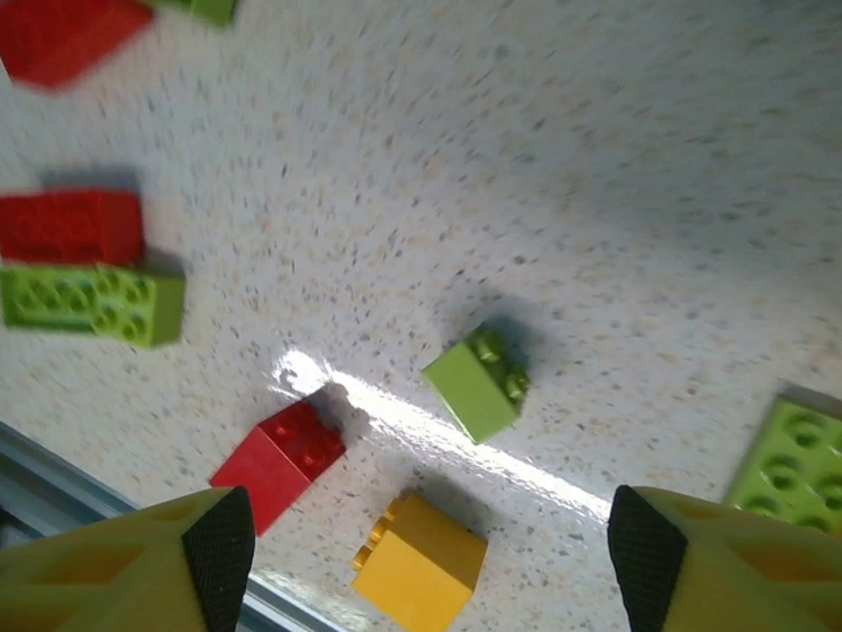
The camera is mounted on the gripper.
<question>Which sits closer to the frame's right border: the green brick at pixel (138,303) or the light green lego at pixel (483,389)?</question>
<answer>the light green lego</answer>
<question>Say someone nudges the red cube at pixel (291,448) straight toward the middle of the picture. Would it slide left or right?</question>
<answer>right</answer>
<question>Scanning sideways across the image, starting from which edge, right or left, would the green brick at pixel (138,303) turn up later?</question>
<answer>right</answer>
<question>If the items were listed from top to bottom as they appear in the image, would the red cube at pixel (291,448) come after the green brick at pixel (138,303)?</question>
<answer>yes</answer>
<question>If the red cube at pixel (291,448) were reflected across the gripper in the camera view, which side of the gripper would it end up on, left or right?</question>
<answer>right</answer>
